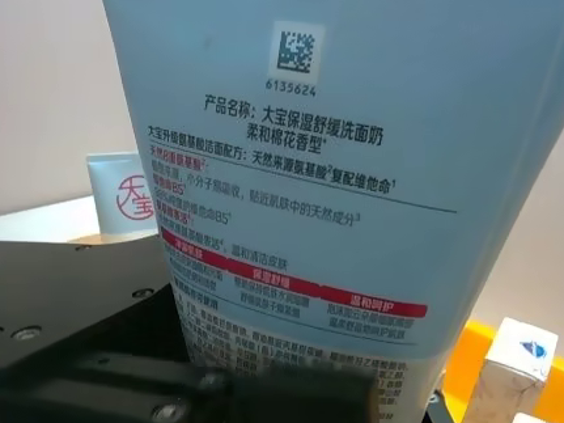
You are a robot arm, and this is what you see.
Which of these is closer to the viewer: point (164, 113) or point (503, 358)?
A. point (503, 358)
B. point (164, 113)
B

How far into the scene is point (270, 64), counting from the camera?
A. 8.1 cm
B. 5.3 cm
A

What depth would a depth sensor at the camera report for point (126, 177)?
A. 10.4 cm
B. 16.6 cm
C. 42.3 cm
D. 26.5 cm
C

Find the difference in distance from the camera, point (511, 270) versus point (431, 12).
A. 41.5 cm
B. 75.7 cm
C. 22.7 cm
A

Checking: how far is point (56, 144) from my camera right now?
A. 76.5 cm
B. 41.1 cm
A

